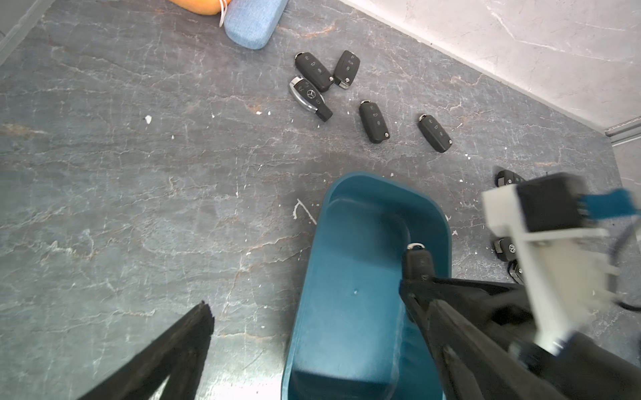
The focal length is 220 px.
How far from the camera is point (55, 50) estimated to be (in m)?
0.26

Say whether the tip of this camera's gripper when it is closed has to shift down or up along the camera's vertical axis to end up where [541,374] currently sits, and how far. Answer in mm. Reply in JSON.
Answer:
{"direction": "down", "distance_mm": 42}

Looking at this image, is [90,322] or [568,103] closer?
[90,322]

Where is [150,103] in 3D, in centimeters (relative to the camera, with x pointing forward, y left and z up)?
(27.8, 21.0, 10.3)

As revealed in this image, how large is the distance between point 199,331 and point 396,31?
0.54 metres

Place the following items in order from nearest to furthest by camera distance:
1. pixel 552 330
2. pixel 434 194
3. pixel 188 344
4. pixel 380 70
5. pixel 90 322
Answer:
pixel 188 344 → pixel 552 330 → pixel 90 322 → pixel 434 194 → pixel 380 70

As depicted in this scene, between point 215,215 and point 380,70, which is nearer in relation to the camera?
point 215,215

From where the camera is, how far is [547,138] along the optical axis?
49.3 cm

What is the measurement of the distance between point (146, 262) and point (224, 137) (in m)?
0.16

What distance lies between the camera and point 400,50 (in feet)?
1.42

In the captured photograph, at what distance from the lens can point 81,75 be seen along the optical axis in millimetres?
265

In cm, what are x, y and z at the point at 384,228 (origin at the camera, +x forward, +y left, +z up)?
(32.2, -9.3, -4.9)

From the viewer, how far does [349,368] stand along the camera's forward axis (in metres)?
0.26

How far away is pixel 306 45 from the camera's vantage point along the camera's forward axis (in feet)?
1.21

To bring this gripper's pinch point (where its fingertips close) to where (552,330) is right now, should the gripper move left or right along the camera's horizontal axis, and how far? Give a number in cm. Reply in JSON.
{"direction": "right", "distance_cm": 12.6}

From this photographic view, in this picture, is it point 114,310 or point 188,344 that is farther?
point 114,310

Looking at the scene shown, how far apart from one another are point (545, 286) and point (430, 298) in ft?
0.24

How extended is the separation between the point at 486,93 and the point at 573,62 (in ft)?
0.66

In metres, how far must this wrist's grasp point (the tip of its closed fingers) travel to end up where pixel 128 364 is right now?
0.06

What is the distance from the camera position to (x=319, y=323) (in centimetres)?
26.5

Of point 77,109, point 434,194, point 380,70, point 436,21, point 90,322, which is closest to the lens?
point 90,322

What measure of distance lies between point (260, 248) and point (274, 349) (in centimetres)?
10.3

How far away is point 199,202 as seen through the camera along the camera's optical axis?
10.38 inches

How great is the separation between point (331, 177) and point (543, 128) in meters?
0.53

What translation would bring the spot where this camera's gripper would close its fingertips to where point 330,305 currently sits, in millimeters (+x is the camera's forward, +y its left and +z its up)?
(178, -12, -80)

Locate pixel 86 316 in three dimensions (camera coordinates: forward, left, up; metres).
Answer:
(0.210, 0.218, -0.110)

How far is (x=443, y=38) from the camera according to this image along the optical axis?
47.1 centimetres
